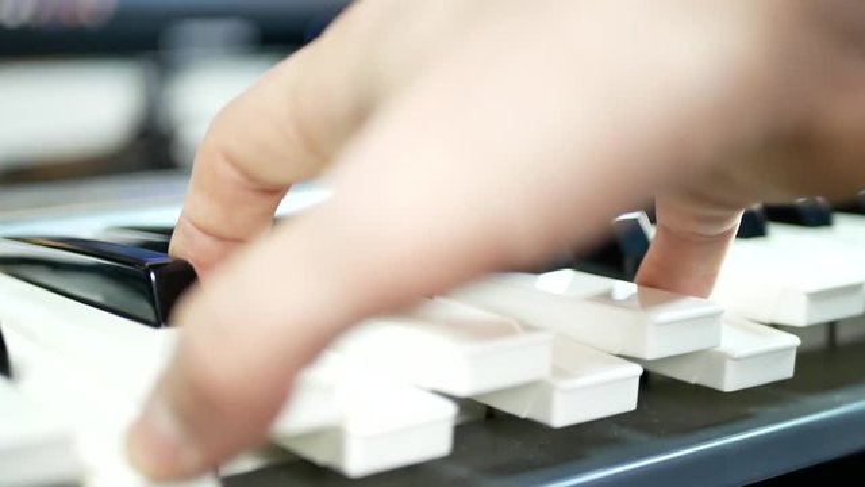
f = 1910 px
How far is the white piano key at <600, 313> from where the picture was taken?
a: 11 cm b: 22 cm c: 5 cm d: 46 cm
d
